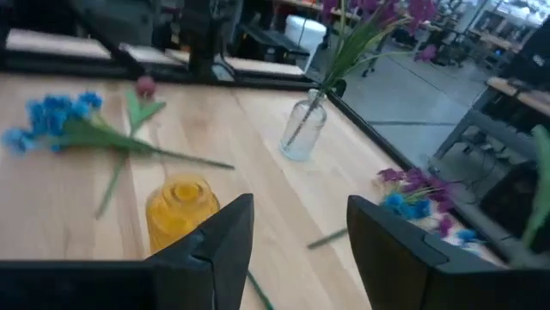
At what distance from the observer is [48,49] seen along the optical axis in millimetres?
547

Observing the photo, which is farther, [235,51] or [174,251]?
[235,51]

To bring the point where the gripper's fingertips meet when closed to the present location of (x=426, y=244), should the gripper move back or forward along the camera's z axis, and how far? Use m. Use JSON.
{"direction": "back", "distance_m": 0.042}

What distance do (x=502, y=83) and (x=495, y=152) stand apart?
77.3 centimetres

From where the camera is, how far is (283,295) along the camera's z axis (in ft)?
1.044

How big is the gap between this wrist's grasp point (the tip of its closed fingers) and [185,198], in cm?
18.2

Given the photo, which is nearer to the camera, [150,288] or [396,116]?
[150,288]

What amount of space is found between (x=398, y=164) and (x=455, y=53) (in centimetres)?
600.7

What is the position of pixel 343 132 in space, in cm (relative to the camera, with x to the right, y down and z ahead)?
(16.4, -5.9, 68.0)

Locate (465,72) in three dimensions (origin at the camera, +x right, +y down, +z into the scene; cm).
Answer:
(362.1, -159.8, 526.6)

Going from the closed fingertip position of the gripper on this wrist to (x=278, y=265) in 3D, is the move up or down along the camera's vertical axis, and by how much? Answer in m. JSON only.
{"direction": "down", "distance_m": 0.118}

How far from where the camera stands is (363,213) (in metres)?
0.089

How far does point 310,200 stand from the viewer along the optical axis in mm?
456

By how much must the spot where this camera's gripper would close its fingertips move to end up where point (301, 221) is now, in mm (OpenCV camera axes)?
(27, 79, 306)

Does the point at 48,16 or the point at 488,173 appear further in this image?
the point at 488,173

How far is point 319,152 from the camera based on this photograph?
0.576 m

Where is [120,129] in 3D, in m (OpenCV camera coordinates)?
(-0.254, -0.044, 0.452)

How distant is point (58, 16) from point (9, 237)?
262.4 cm

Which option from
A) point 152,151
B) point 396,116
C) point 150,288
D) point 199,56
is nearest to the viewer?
point 150,288

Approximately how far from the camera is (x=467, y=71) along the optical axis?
5252mm

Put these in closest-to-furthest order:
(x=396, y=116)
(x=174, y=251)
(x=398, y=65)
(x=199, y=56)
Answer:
(x=174, y=251) < (x=199, y=56) < (x=396, y=116) < (x=398, y=65)

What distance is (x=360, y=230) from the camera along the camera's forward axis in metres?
0.092

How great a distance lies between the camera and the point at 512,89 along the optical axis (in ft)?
6.876

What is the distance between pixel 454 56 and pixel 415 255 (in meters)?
6.591

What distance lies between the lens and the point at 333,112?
754mm

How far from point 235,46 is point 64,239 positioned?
2412 mm

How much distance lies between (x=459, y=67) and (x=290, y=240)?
6.385 meters
